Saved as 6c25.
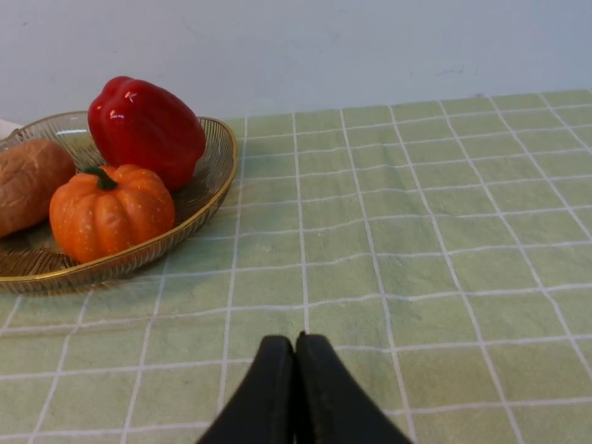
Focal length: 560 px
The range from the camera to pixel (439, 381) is 28.5 cm.
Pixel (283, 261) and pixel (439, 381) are 13.3 cm apart.
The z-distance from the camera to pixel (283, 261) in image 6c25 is 37.5 cm.
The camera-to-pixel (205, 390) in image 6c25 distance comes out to 29.3 cm.
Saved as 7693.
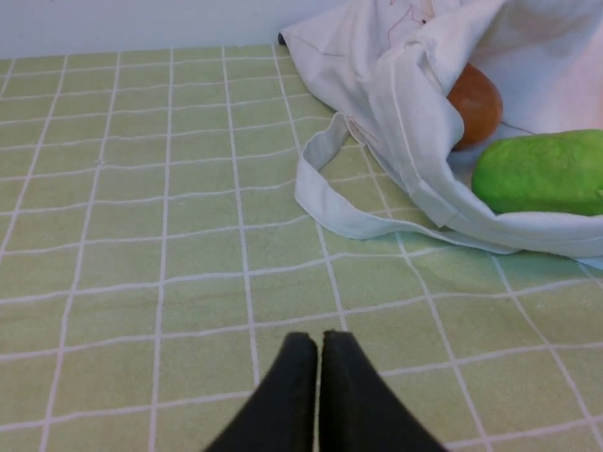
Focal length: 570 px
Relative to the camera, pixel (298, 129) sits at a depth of 42.9 cm.
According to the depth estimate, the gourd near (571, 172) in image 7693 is 28.0 cm from the camera.
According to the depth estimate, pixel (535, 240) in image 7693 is 27.9 cm from the camera.
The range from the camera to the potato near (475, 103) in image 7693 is 37.0 cm.
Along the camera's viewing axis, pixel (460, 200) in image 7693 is 26.8 cm out.
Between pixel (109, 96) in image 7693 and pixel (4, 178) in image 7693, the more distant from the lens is pixel (109, 96) in image 7693.
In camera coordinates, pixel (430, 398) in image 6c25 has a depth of 27.7 cm.
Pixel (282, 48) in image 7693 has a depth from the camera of 53.2 cm.
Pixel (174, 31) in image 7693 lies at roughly 52.2 cm from the camera.
